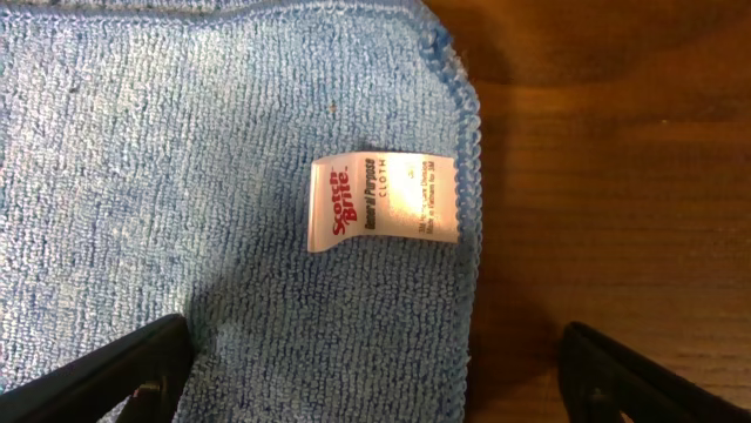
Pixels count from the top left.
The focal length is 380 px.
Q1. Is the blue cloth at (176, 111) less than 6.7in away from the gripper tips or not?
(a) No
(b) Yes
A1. b

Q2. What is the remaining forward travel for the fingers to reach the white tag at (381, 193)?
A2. 1.0cm

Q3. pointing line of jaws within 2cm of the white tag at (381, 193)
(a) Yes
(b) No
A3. b

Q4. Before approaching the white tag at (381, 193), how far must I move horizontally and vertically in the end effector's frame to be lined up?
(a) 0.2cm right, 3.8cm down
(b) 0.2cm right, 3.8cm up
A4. b

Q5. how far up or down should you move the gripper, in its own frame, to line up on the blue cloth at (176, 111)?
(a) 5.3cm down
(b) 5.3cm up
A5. b

